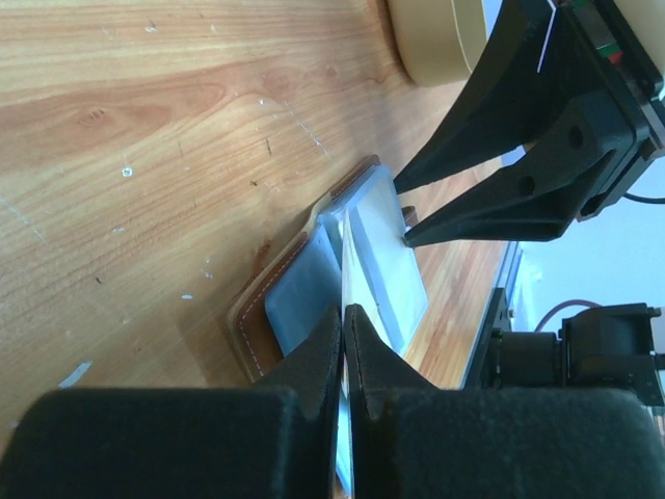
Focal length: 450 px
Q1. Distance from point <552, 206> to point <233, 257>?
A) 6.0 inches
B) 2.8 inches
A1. A

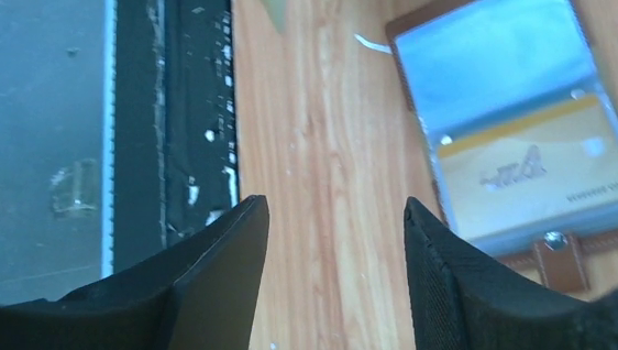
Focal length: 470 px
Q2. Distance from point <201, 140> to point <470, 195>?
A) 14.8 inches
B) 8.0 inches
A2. B

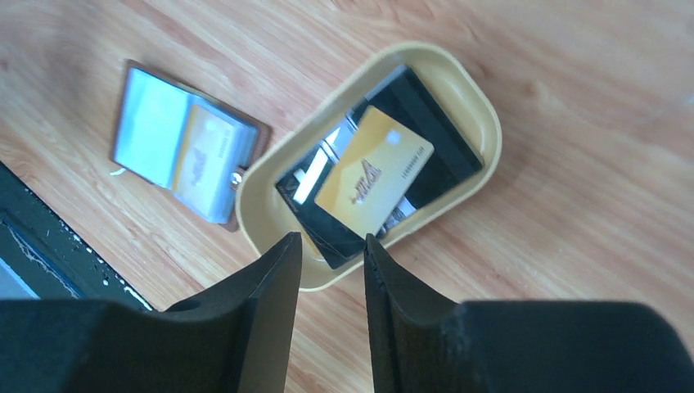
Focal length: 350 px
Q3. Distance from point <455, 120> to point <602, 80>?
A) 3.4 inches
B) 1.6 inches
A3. A

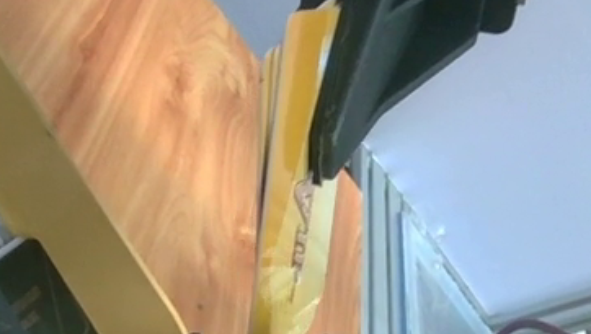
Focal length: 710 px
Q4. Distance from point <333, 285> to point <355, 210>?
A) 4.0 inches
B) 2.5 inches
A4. A

